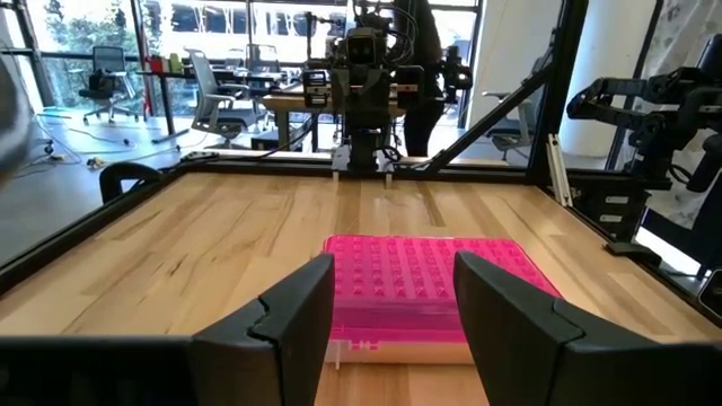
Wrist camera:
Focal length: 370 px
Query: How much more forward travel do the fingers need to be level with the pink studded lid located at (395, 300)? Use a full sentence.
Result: Ignoring sideways offset, the pink studded lid located at (395, 300) is ahead of the fingertips along the approach axis by 14 cm.
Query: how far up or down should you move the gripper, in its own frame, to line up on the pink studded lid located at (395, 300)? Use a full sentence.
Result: Measured in the wrist cam image, the pink studded lid located at (395, 300)'s vertical distance from the end effector's aim line is 11 cm down.
